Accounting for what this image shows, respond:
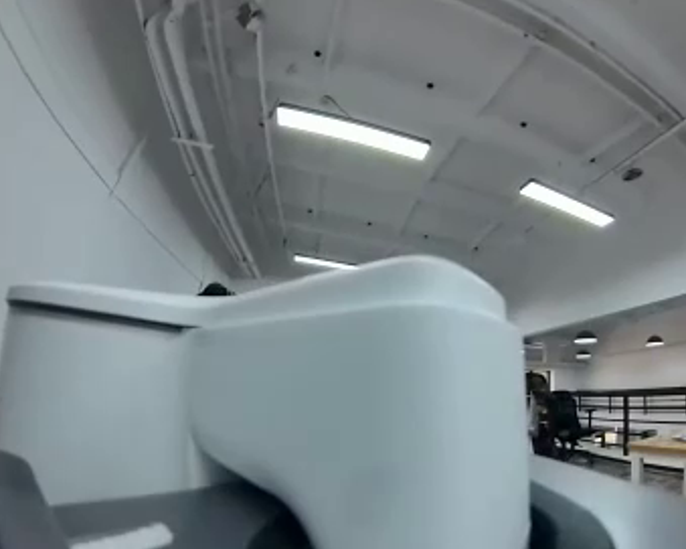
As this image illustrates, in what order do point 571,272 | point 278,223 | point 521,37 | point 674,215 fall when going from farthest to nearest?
1. point 278,223
2. point 571,272
3. point 674,215
4. point 521,37

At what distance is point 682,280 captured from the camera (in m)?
1.958

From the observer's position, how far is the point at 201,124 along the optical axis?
2.265 meters

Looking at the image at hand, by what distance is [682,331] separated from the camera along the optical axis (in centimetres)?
306.2

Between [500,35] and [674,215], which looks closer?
[500,35]

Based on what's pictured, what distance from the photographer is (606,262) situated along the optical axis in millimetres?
3116

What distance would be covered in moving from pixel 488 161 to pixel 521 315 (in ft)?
10.421

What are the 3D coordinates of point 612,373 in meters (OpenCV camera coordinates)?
(4.538, 1.745, 3.761)

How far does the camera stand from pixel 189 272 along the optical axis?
3.963 m

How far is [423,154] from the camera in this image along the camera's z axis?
2.145 m

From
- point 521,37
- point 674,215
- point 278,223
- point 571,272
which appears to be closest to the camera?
point 521,37

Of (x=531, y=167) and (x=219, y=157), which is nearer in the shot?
(x=531, y=167)

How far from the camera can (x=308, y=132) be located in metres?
3.296

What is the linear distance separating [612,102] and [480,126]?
1232mm

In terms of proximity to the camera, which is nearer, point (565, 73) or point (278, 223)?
point (565, 73)

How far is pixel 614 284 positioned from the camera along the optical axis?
2931 mm

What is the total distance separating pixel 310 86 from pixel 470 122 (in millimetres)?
1506

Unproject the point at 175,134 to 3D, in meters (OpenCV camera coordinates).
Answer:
(-1.369, -1.079, 2.362)

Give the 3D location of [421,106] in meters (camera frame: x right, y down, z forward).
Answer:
(0.641, -1.557, 2.585)

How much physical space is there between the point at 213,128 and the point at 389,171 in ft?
6.648

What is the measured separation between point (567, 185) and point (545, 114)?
1129mm

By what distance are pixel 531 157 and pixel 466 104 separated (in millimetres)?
924

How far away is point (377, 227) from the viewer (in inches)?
201.06
